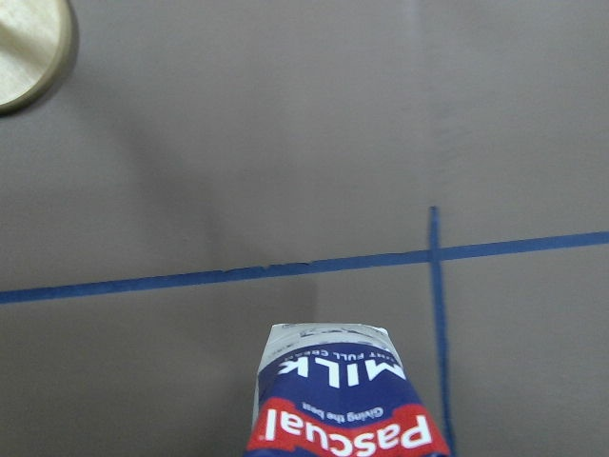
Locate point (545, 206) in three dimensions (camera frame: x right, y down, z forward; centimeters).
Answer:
(19.0, -2.0, 35.0)

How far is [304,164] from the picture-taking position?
1.142ft

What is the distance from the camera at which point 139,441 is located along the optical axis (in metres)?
0.348

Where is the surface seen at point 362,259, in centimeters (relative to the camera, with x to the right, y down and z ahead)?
(4.5, 2.2, 34.9)

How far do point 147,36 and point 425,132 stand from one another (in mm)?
231

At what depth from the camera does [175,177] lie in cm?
34.8

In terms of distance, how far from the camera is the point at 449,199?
349mm

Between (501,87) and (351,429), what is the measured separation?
296 mm

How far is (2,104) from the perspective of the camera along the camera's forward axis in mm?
337

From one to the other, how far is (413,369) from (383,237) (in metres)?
0.107

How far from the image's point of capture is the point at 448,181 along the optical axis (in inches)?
13.73

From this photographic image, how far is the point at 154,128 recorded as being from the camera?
1.140 feet

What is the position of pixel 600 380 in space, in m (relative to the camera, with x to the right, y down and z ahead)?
(0.236, 0.119, 0.350)

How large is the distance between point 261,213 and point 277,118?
0.249 ft

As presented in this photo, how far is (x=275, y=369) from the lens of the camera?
7.85 inches

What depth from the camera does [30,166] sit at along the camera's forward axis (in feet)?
1.139

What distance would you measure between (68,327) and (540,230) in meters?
0.380

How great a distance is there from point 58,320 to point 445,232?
1.025 ft
